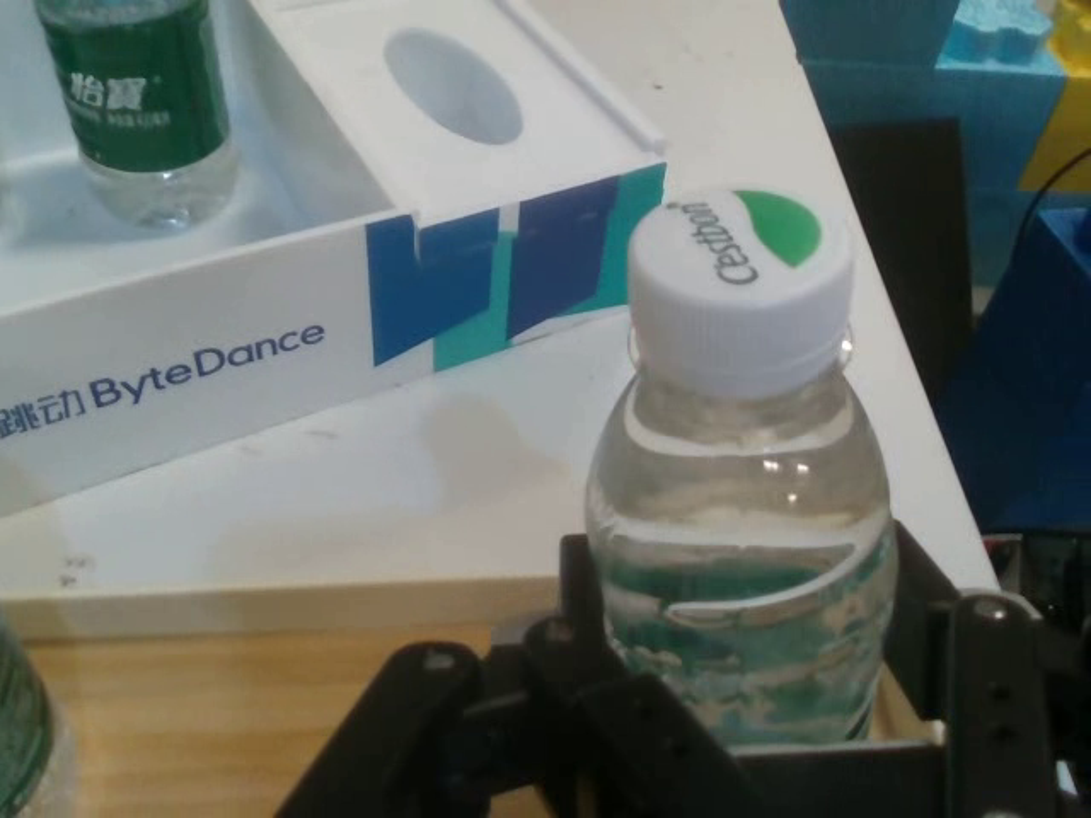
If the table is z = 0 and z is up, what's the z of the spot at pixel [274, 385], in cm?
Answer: 2.1 centimetres
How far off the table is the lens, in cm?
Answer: 28.3 centimetres
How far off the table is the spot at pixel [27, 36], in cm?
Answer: 6.0 centimetres
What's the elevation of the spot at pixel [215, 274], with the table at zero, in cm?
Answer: 7.4 centimetres
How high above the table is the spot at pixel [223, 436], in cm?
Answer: 0.0 centimetres
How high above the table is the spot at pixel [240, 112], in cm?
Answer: 2.0 centimetres
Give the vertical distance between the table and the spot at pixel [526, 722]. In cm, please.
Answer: 16.0 centimetres
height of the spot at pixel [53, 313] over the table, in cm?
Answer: 7.6 centimetres
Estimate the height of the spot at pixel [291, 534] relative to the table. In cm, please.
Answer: 0.0 centimetres
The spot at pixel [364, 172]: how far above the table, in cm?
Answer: 7.4 centimetres
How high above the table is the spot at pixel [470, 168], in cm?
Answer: 7.5 centimetres
